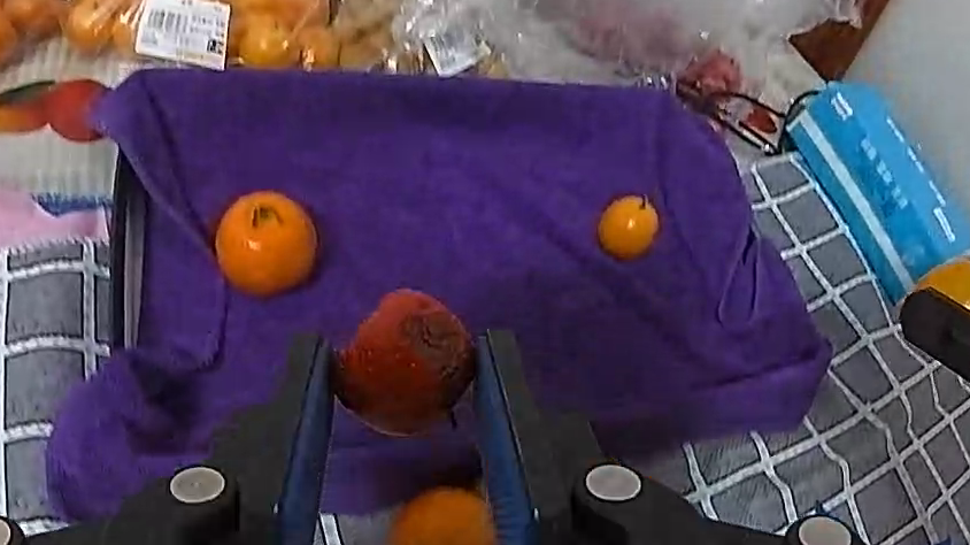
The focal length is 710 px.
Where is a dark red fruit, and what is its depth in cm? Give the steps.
Pixel: (408, 374)
Edges: (361, 419), (454, 315)
Size in pixels = sqrt((454 - 361)^2 + (419 - 315)^2) = 140 px
True size ≈ 2.4 cm
Depth = focal length * true size / size in pixels = 710 * 2.4 / 140 = 12.2 cm
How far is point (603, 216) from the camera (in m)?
0.359
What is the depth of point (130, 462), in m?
0.205
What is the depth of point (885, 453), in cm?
29.6
